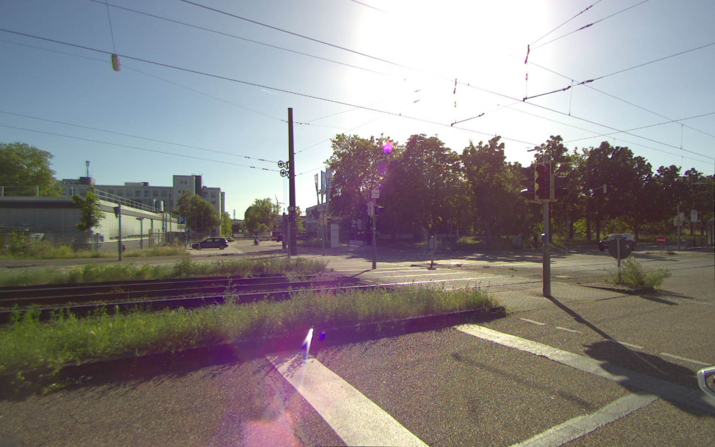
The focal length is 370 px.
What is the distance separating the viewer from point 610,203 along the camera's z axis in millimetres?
55601

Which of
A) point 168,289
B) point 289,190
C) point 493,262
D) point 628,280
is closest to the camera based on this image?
point 168,289

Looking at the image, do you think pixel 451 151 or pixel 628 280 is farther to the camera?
pixel 451 151

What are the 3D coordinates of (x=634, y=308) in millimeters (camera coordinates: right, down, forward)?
(5467, 1573, 7316)

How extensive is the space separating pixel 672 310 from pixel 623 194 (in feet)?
181

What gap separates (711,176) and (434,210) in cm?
6862

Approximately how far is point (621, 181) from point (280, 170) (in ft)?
158

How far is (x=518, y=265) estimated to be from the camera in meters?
16.5

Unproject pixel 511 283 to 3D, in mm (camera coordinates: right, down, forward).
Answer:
(4281, 1564, 10404)

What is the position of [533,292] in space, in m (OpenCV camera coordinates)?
(4.32, 1.59, 9.17)

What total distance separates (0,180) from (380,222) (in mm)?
73908

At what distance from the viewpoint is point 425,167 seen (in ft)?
141

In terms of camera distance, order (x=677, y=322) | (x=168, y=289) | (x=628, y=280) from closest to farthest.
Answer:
1. (x=677, y=322)
2. (x=168, y=289)
3. (x=628, y=280)

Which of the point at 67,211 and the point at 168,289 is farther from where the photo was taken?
the point at 67,211

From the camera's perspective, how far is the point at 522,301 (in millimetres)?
7821

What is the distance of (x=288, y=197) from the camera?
1131 inches

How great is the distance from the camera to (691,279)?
1193 cm

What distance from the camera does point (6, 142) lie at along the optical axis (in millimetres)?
74799

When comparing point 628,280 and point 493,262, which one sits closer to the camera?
point 628,280

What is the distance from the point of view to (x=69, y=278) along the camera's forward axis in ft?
32.4

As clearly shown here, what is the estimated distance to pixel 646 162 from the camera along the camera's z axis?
59119 mm

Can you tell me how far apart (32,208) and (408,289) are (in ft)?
146

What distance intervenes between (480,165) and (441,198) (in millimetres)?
6853
